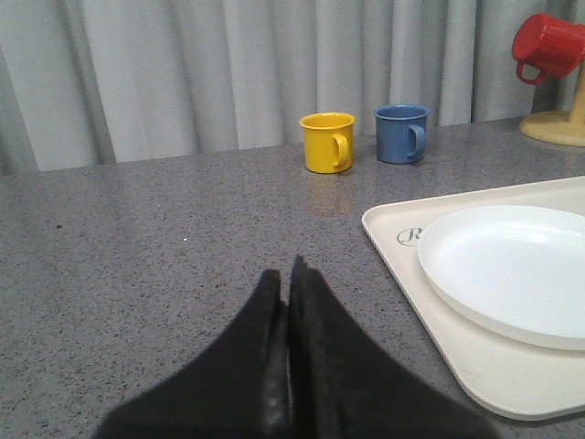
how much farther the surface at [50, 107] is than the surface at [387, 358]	60.4 centimeters.
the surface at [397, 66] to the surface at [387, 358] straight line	71.4 centimeters.
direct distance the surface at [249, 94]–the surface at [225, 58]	6.5 centimeters.
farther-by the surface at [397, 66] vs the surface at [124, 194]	11.9 centimeters.
